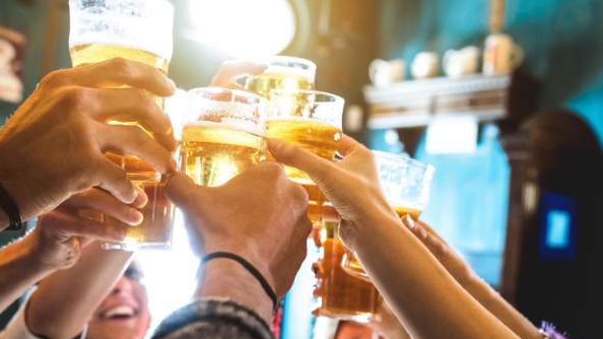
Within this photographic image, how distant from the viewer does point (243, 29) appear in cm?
706

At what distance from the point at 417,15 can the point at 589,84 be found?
8.01ft

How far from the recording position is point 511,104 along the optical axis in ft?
19.3

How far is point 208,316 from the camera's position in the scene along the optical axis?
0.71 m

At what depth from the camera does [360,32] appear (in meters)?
7.69

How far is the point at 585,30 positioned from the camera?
5.95 metres

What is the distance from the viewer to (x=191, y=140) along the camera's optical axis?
1.11 meters

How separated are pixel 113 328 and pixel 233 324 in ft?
6.34

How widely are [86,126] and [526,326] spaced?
3.67 ft

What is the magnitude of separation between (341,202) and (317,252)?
1.84 ft

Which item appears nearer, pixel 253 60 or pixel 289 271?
pixel 289 271

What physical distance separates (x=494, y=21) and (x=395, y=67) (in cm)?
117

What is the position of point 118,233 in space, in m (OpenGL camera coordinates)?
(-0.34, -0.12, -1.17)

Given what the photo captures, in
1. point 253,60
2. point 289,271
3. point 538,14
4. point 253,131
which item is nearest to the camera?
point 289,271

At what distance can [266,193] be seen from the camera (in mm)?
905

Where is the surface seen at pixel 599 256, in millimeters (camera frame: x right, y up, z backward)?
(2694, -785, -5683)

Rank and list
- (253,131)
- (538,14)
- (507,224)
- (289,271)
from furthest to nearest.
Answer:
(538,14) > (507,224) > (253,131) > (289,271)

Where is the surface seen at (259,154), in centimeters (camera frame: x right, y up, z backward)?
(-7, 3, -112)

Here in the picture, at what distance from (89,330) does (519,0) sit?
18.6ft

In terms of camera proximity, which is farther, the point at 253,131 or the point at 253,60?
the point at 253,60

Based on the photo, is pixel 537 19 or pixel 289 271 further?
pixel 537 19

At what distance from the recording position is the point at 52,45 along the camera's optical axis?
572 centimetres

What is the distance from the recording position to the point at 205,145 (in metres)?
1.09
